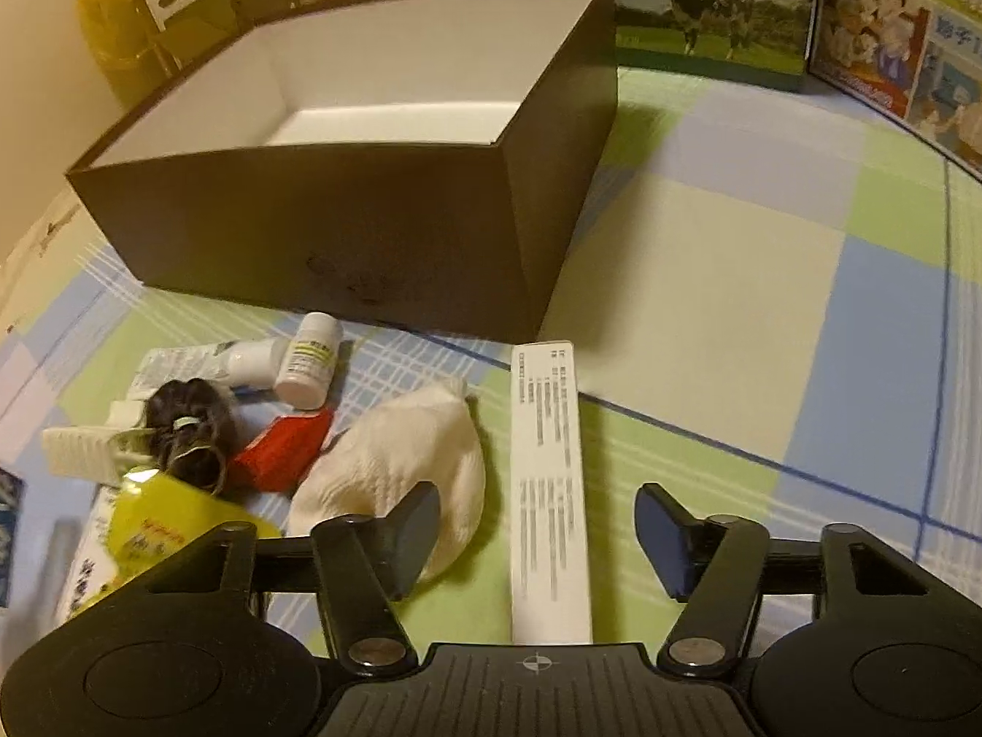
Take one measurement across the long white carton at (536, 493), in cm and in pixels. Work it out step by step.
Real span ≈ 2.7 cm
Edges: (509, 494), (584, 492)
Span in the image = √((584 − 509)² + (494 − 492)²) = 75 px
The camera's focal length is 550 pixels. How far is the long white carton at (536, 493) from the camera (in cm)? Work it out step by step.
Depth = focal length × real span ÷ span in the image = 550 × 2.7 ÷ 75 = 19.8 cm
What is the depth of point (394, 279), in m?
0.264
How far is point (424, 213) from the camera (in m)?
0.220
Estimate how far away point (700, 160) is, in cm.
35.6
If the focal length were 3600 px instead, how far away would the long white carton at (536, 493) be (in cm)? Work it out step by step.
Depth = focal length × real span ÷ span in the image = 3600 × 2.7 ÷ 75 = 129.6 cm
